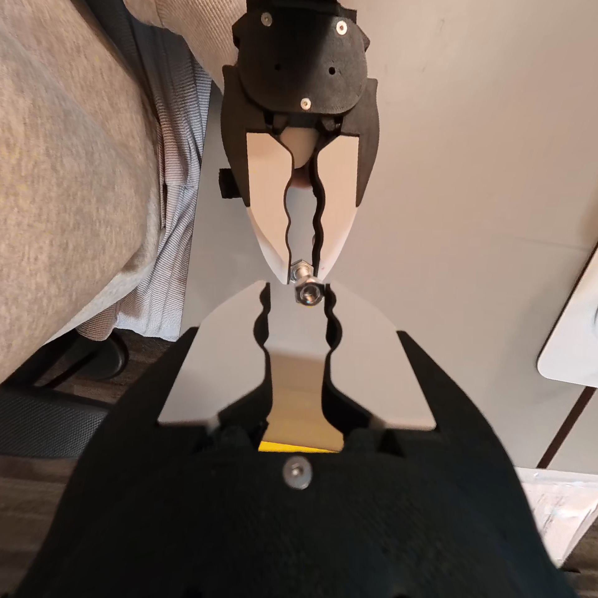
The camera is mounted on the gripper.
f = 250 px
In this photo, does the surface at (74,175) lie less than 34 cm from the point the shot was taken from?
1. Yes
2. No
1
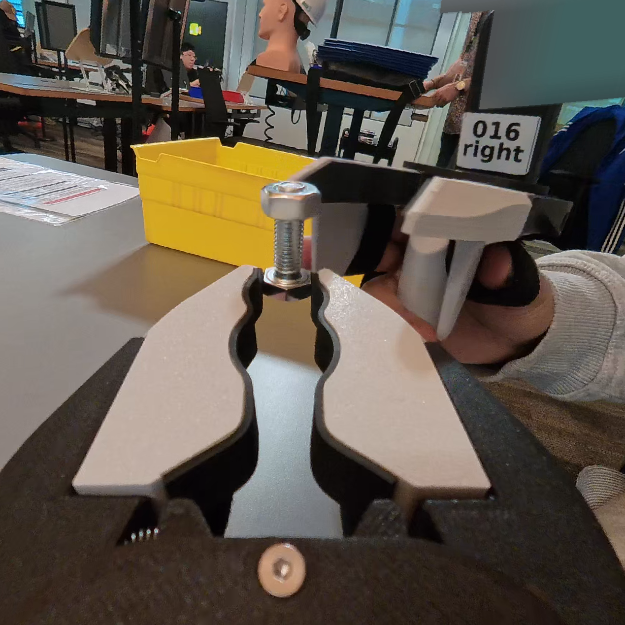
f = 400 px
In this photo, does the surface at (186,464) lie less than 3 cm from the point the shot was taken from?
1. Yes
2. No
2
